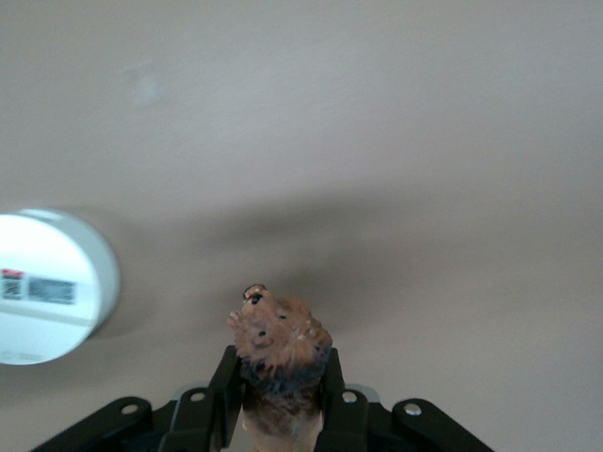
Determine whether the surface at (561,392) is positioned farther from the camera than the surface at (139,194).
yes
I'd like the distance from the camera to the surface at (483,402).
approximately 14.3 inches
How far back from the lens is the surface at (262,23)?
approximately 11.0 inches
